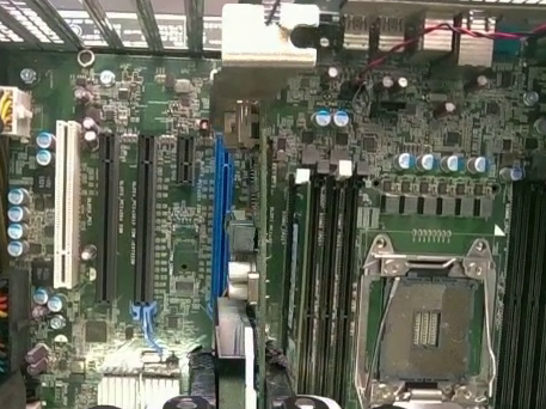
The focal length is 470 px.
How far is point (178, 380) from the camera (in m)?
0.257
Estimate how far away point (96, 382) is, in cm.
25.9
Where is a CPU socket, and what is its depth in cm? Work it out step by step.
Pixel: (424, 358)
Endpoints: (356, 325), (491, 332)
Apparent span = √((491 - 356)² + (332 - 325)²) = 135 px
Real span ≈ 7.4 cm
Distance = focal length × real span / apparent span = 470 × 7.4 / 135 = 25.8 cm
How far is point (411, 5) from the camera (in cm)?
21.6
